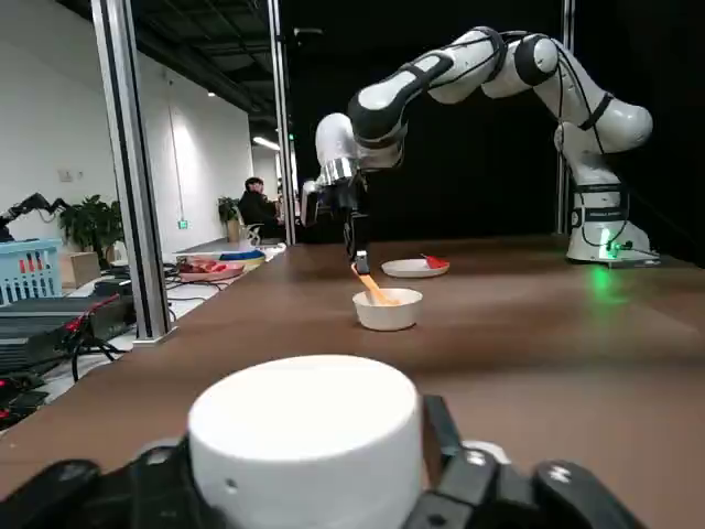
**Question:** From this vantage point, how far off is point 565,57?
**Answer:** 38.2 inches from the camera.

**Question:** From this vantage point, how far off is point 252,396?
**Answer:** 4.4 inches from the camera.

**Question:** From this vantage point, how far off is point 280,36?
**Answer:** 67.8 inches from the camera.

**Question:** From this vantage point, how far off is point 384,292?
**Answer:** 30.9 inches from the camera.

**Question:** From this vantage point, how far off is point 674,92?
**Answer:** 43.8 inches from the camera.

**Question:** From this vantage point, how far off is point 95,438?
**Answer:** 16.8 inches from the camera.

**Question:** How far is point 635,44 located from point 95,438?
**Answer:** I get 64.2 inches.

**Question:** distance camera point 635,44
**Answer:** 50.2 inches or so.

